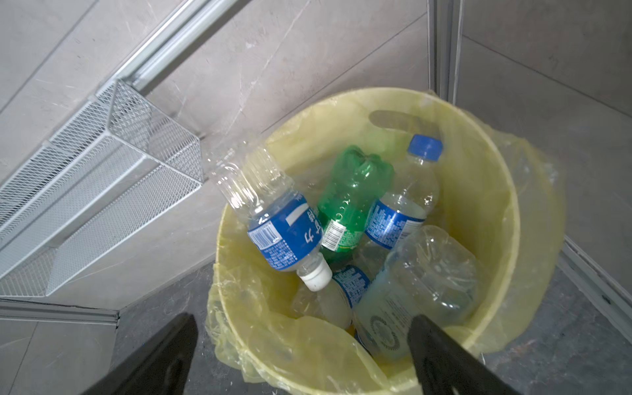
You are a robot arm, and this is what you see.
Tell me the sideways offset of the bottles at (x=287, y=235) relative to the end effector. Roughly is fine. Reply in plain English. Answer: I'd say 1 cm to the left.
Ignoring left-right and up-down, how far ahead of the fingers along the gripper's pointing direction is the bottles at (x=287, y=235)? Roughly is fine. Reply in plain English. Answer: 10 cm or so.
Does the TCP fall short of the crinkly yellow liner at (x=308, y=345) after 3 cm along its heading? Yes or no? Answer: Yes
What translation, sideways and vertical only, points the jaws at the crinkly yellow liner at (x=308, y=345)? Roughly is fine. Reply in plain English. Answer: Slide 1 cm to the right and 8 cm down.
